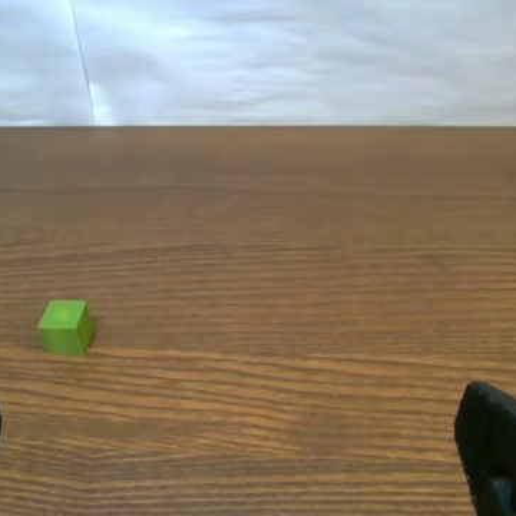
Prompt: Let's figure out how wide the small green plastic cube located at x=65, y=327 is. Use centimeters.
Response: 3.5

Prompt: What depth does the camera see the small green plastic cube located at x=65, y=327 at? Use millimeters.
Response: 314

